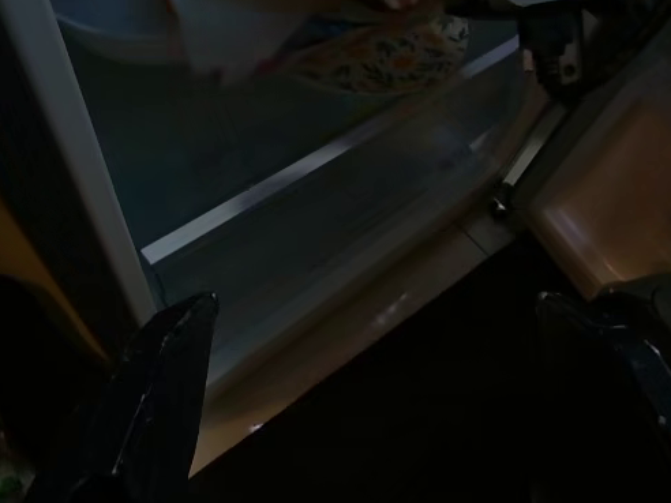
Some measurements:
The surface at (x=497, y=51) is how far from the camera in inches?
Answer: about 18.6 inches
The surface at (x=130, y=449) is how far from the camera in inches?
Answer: about 2.6 inches
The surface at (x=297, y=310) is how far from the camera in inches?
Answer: about 22.5 inches
